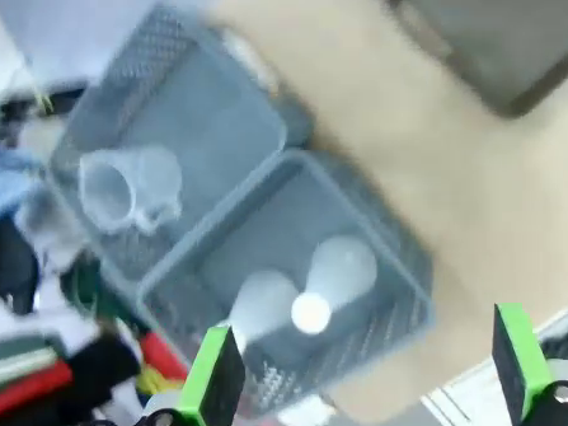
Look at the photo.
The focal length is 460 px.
the spot at pixel 178,48 vs the spot at pixel 342,178 depth delta (mm) = 93
the spot at pixel 291,268 vs the spot at pixel 539,118 depth delta (mm) = 155
the spot at pixel 45,298 vs the spot at pixel 319,260 depth delta (mm) = 1518
lens-to-spot at pixel 386,70 distance (mm) = 504
measured distance the spot at pixel 319,260 to the spot at pixel 386,70 (mm) = 233
the spot at pixel 539,118 / the spot at pixel 178,48 distance (mm) = 449
the spot at pixel 342,178 ↔ the spot at pixel 45,298 distance (mm) = 2065
